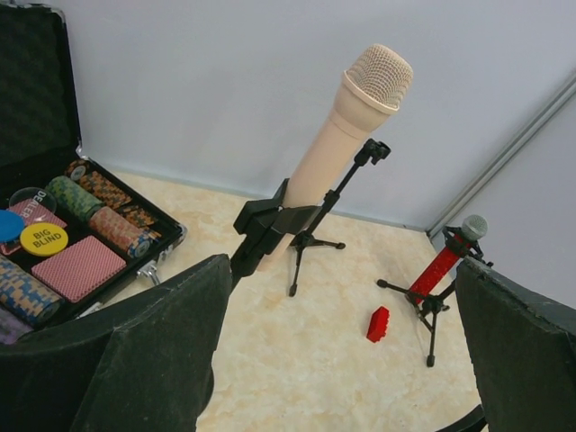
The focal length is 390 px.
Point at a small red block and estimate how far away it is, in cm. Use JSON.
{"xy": [379, 319], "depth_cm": 71.8}
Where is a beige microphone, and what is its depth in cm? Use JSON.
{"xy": [376, 80], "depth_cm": 27.2}
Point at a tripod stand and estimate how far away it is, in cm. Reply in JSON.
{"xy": [373, 152], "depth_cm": 66.2}
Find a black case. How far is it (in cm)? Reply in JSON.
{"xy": [16, 134], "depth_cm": 51.7}
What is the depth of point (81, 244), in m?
0.519
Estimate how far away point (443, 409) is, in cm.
68.6
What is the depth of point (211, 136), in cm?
72.4
